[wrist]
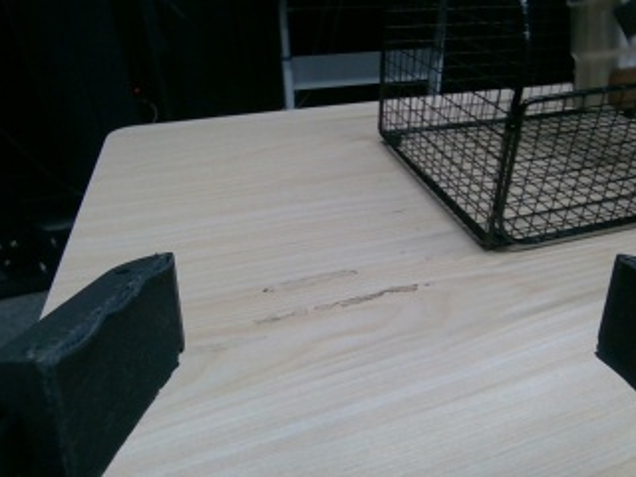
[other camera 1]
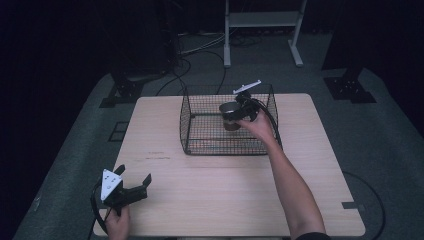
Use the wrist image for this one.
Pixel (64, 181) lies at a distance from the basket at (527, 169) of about 1611mm.
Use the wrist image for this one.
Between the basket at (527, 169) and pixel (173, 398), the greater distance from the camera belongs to the basket at (527, 169).
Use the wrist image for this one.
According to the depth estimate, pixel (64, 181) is 1568mm from the camera.
